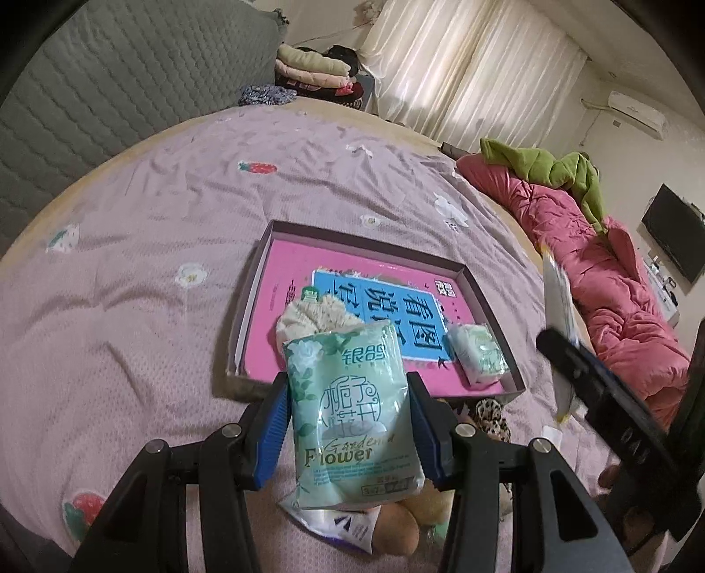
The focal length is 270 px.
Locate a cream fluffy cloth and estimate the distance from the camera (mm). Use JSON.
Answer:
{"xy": [309, 315], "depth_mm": 241}

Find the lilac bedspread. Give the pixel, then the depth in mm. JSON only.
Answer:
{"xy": [154, 265], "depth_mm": 239}

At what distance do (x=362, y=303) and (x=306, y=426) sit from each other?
0.22 metres

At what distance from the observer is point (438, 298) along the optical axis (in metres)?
0.37

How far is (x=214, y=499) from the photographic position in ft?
0.15

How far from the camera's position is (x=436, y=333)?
314 millimetres

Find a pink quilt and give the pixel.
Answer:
(617, 300)

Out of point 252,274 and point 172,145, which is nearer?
point 252,274

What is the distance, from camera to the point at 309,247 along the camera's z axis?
350mm

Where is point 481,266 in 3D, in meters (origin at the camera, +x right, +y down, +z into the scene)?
(0.240, -0.076, 0.446)

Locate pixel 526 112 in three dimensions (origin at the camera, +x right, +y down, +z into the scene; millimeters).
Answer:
(1910, -2110, 1859)

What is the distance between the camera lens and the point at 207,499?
46 mm

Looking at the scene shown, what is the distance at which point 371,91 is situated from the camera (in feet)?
6.38

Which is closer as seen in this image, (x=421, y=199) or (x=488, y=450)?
(x=488, y=450)

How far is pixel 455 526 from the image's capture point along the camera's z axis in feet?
0.14

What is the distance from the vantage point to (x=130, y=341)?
0.18 metres

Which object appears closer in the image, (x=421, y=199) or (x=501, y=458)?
(x=501, y=458)

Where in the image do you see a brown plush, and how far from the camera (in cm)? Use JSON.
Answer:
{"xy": [397, 527], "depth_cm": 13.6}

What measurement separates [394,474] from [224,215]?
36.4 cm

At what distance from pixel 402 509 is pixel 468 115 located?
3.07 metres

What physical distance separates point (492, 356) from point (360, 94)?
224.4 centimetres

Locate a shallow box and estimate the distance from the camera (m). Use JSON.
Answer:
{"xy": [467, 273], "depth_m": 0.391}

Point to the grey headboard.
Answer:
(110,88)
